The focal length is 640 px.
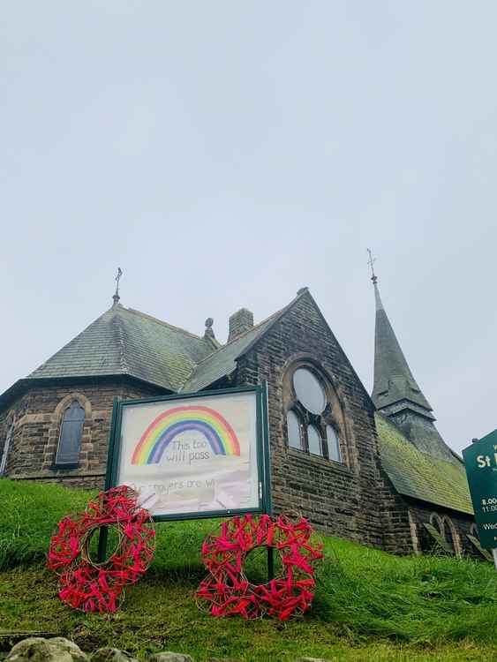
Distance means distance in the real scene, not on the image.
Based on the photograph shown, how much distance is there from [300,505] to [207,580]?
7.65 m

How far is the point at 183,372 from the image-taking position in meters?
22.9

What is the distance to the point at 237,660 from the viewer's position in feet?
22.2

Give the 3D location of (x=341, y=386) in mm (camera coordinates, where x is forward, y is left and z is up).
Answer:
(20438, -2966, -1765)

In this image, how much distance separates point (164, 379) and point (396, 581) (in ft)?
39.3

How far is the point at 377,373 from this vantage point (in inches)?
1556

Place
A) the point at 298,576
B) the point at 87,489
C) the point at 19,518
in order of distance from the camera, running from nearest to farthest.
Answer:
1. the point at 298,576
2. the point at 19,518
3. the point at 87,489

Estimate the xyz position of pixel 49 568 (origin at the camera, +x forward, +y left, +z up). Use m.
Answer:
(9.61, 2.99, -3.58)

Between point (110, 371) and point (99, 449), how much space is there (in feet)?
8.30

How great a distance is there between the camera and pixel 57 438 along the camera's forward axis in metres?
18.8

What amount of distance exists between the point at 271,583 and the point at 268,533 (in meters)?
0.71

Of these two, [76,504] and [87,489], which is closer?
[76,504]

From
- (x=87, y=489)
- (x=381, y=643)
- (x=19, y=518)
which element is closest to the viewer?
(x=381, y=643)

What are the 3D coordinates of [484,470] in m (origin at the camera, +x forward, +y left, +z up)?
(13.18, -4.86, -2.87)

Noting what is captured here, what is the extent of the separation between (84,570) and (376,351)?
3411 cm

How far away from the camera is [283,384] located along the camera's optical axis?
60.4 ft

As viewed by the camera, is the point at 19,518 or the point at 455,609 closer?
the point at 455,609

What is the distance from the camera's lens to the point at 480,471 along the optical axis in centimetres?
1323

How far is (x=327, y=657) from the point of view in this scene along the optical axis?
7137 millimetres

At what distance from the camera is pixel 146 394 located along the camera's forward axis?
65.6ft

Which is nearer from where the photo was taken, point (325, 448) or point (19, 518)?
point (19, 518)

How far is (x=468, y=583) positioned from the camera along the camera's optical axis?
1030 cm

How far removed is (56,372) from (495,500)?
13242 millimetres
